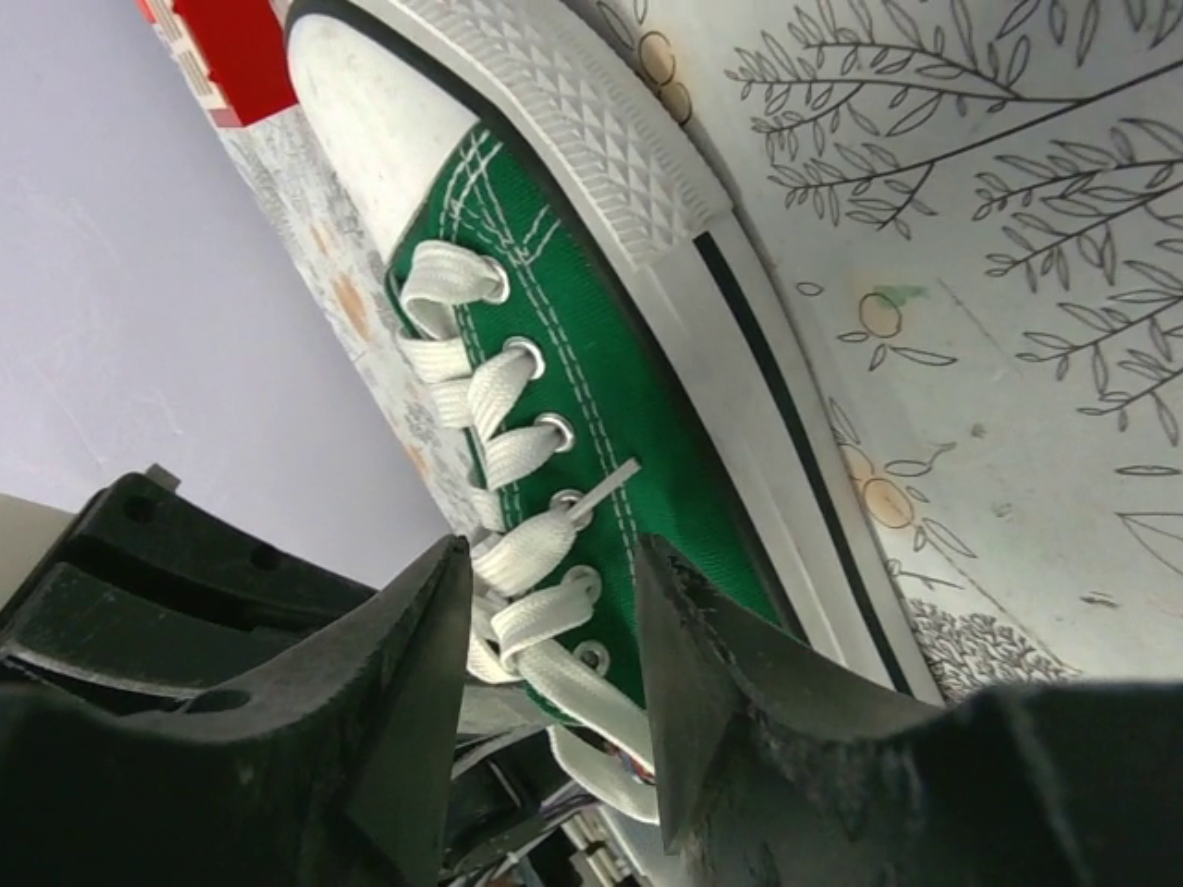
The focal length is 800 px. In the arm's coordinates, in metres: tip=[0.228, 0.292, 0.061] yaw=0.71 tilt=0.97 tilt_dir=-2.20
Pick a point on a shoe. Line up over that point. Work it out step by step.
Shoe: at (599, 346)
Spot straight below the gripper: (654, 482)
Gap right in the picture ≈ -0.021 m
Gap up in the picture ≈ 0.020 m
Picture right, in the arm's axes = (cos(yaw), sin(yaw)) = (cos(0.71), sin(0.71)) = (0.758, 0.652)
Picture up, in the arm's axes = (-sin(yaw), cos(yaw)) = (-0.652, 0.758)
Move = gap right × picture right + gap up × picture up = -0.021 × (0.758, 0.652) + 0.020 × (-0.652, 0.758) = (-0.029, 0.001) m
Goal = tip + move = (0.228, 0.292) + (-0.029, 0.001) = (0.199, 0.293) m
Distance to move = √((-0.029)² + 0.001²) = 0.029 m
Lined up to begin with (within 0.02 m)? 0.029 ≥ 0.02, so no
